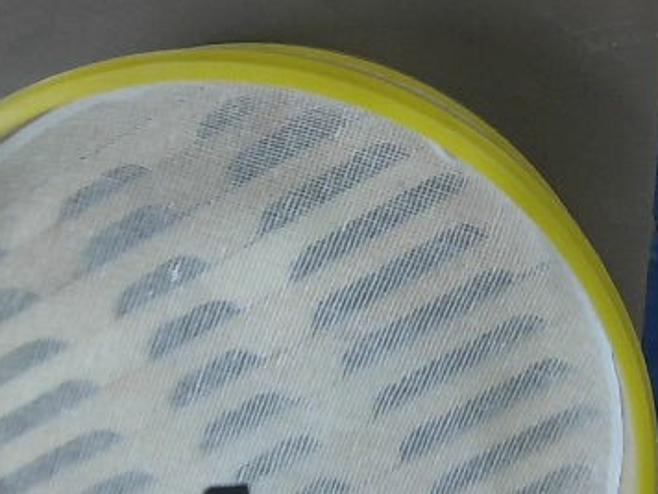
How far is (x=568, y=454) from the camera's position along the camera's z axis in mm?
238

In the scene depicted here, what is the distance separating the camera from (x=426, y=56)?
224mm

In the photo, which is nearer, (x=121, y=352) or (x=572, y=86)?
(x=572, y=86)

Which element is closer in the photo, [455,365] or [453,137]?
[453,137]

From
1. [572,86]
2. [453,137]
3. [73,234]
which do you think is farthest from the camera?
[73,234]

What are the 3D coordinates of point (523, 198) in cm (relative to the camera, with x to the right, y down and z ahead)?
(4.3, -1.1, 18.7)

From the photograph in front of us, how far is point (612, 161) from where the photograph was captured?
0.23 meters

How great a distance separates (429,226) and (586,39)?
0.214ft

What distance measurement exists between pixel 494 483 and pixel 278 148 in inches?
4.39

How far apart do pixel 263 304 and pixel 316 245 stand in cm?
2.2

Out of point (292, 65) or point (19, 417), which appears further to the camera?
point (19, 417)

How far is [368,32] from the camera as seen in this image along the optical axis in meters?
0.23

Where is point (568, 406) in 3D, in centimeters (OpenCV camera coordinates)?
(6.6, 4.4, 23.5)

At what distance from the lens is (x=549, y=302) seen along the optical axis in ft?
0.76

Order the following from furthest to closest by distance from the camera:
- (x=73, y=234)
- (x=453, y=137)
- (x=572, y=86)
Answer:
1. (x=73, y=234)
2. (x=572, y=86)
3. (x=453, y=137)

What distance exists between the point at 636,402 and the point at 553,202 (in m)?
0.05

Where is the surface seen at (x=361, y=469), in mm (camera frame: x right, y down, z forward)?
(9, 62, 248)

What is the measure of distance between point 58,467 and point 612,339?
16.2 centimetres

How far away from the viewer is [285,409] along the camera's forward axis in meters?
0.25

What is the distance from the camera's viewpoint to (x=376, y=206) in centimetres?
23.0

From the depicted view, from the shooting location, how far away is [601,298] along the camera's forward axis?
0.631 ft

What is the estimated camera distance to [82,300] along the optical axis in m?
0.25

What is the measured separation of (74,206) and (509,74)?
12.2cm
